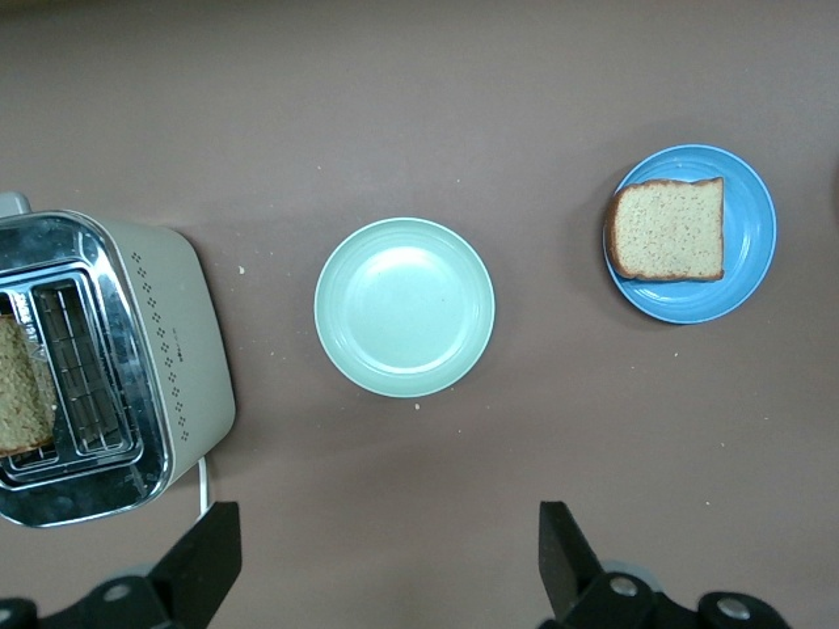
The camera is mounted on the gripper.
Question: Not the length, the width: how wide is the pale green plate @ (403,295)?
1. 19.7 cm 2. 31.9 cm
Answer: 1

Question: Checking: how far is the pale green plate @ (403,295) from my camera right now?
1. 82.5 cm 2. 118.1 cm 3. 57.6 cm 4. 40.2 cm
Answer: 3

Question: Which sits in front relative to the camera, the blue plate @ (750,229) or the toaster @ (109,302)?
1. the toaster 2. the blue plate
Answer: 1

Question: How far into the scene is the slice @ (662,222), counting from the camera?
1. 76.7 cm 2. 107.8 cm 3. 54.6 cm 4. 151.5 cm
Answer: 3

